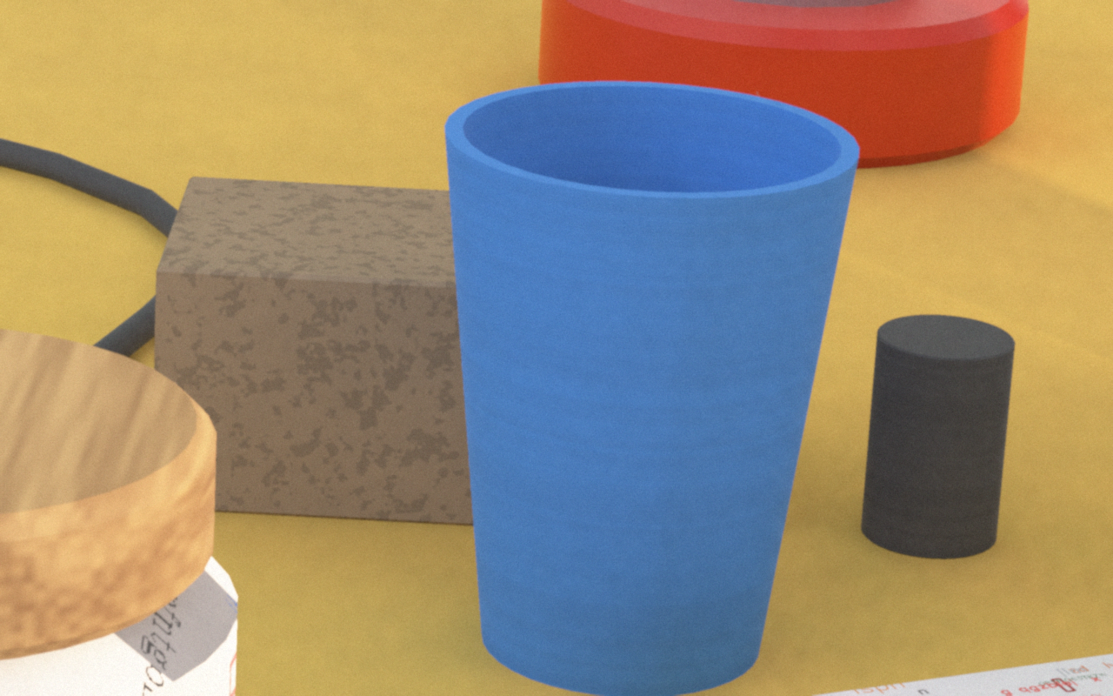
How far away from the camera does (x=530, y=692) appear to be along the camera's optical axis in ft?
2.178

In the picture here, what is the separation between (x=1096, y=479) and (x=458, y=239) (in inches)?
6.95

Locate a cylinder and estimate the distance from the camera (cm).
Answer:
(937, 436), 72.2 cm

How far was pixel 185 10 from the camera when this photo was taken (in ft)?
3.544

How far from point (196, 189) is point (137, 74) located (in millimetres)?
259

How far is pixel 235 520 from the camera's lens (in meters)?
0.730

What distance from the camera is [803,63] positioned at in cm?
95.4

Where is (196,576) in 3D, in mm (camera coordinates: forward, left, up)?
(395, 36, -23)

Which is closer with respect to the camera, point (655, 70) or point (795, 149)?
point (795, 149)

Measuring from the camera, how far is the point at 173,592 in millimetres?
390

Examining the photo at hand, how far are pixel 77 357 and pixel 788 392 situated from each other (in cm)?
25.2

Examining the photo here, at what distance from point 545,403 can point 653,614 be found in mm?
41

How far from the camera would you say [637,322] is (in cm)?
63.4

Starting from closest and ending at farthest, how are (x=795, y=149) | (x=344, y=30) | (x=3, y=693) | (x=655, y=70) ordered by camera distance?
(x=3, y=693) → (x=795, y=149) → (x=655, y=70) → (x=344, y=30)

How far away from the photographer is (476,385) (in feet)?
2.161

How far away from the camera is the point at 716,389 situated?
0.642 meters

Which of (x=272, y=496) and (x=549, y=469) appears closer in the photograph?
(x=549, y=469)

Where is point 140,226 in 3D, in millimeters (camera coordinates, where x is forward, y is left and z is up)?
(895, 94, 27)
